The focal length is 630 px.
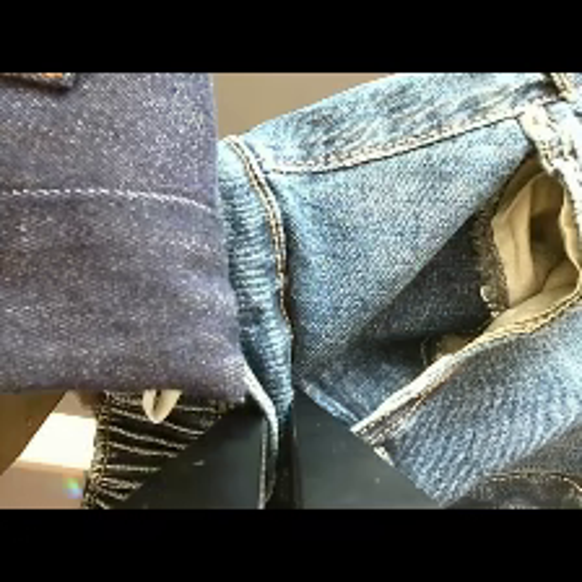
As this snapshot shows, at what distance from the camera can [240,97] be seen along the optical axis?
210 mm

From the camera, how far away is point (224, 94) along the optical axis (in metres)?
0.210
